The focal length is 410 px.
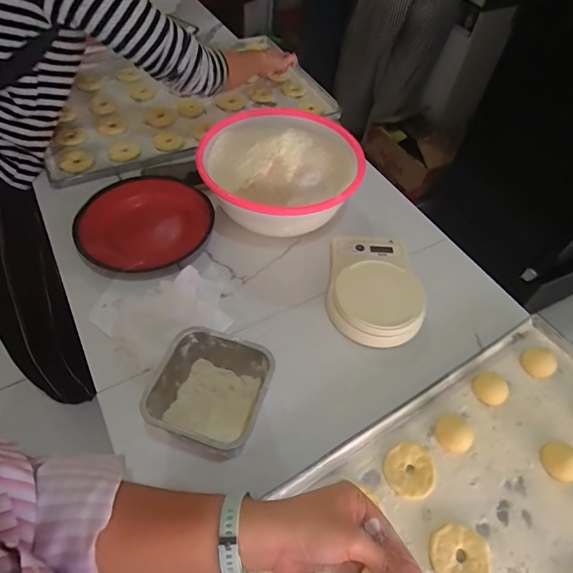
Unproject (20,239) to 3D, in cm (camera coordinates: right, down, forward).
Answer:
(-53.6, -9.5, 82.1)

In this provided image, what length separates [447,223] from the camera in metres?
1.611

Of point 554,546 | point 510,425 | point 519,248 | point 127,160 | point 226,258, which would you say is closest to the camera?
point 554,546

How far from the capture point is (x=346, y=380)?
55.0 centimetres

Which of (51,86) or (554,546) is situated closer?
(554,546)

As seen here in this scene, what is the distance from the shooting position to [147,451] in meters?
0.471

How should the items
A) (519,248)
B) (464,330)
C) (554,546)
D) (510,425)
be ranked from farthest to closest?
(519,248) > (464,330) > (510,425) > (554,546)

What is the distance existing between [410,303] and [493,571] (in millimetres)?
307

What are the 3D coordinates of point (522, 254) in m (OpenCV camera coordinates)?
(0.790, -0.106, 1.362)

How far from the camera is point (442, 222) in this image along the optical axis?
1.640m

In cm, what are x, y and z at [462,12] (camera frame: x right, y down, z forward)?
(60.3, -94.1, 140.1)

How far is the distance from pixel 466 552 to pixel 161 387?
36.4 centimetres

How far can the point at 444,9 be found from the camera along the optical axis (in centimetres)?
139.5

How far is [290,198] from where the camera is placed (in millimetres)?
628

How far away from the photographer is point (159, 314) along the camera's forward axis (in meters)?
0.543

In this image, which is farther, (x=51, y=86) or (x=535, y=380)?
(x=51, y=86)

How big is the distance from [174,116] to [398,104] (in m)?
1.102

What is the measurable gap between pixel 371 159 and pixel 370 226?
1.107m

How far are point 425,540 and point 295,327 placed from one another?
0.295m

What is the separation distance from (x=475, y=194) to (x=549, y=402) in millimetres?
1097

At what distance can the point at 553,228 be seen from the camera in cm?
127.4

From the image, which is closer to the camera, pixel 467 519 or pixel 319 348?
pixel 467 519

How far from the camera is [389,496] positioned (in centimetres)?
45.6
